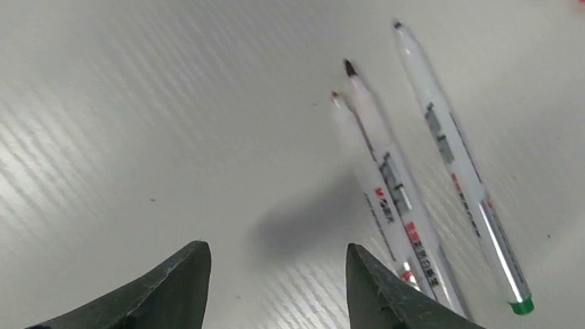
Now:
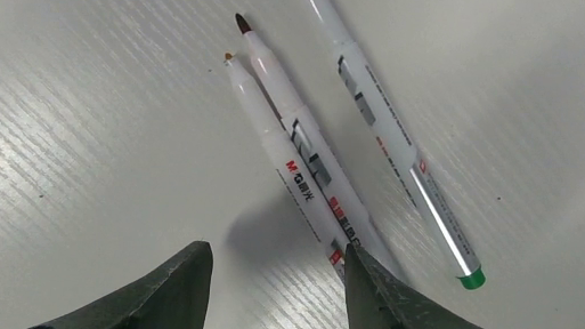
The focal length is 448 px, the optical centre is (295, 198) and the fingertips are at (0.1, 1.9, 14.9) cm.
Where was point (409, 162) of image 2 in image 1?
[479, 198]
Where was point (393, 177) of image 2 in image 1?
[461, 209]
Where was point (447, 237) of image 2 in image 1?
[504, 266]
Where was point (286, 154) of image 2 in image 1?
[375, 182]
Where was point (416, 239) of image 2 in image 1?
[475, 266]
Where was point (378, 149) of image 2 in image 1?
[451, 184]
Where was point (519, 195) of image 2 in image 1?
[565, 235]
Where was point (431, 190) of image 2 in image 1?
[495, 223]
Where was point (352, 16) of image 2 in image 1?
[440, 71]
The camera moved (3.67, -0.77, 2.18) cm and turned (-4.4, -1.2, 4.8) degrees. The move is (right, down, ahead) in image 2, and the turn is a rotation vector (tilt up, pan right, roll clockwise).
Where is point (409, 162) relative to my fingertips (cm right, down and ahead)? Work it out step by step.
Match in image 1: (479, 198)
Lens distortion: small
With the camera's turn undone = (479, 198) rotated by (4.4, 1.2, -4.8) degrees = (489, 147)
Parallax in x = 489 - 409 = 80 px
Pixels from centre = 489 - 295 = 194 px
Depth = (focal length * move right - pixels from centre * move ahead) / parallax = (448 * 3.67 - 194 * 2.18) / 80 = (1644.16 - 422.92) / 80 = 1221.24 / 80 = 15.3 cm
Right of the camera = (x - centre x) * depth / focal length = (409 - 295) * 15.3 / 448 = 3.9 cm
Down from the camera = (y - centre y) * depth / focal length = (162 - 198) * 15.3 / 448 = -1.2 cm
From the fingertips = (right, down, depth) - fingertips = (3.9, -1.2, 15.3) - (0.1, 1.9, 14.9) = (3.8, -3.1, 0.4) cm
Would the fingertips close on that exact spot? no
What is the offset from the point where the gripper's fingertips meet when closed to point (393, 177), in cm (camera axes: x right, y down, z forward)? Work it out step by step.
Match in image 1: (461, 209)
Lens distortion: small
With the camera's turn undone = (461, 209) rotated by (4.4, 1.2, -4.8) degrees = (471, 160)
Parallax in x = 471 - 393 = 78 px
Pixels from centre = 471 - 295 = 176 px
Depth = (focal length * move right - pixels from centre * move ahead) / parallax = (448 * 3.67 - 176 * 2.18) / 78 = (1644.16 - 383.68) / 78 = 1260.48 / 78 = 16.2 cm
Right of the camera = (x - centre x) * depth / focal length = (393 - 295) * 16.2 / 448 = 3.5 cm
Down from the camera = (y - centre y) * depth / focal length = (177 - 198) * 16.2 / 448 = -0.8 cm
From the fingertips = (right, down, depth) - fingertips = (3.5, -0.8, 16.2) - (0.1, 1.9, 14.9) = (3.4, -2.7, 1.3) cm
Would the fingertips close on that exact spot? no
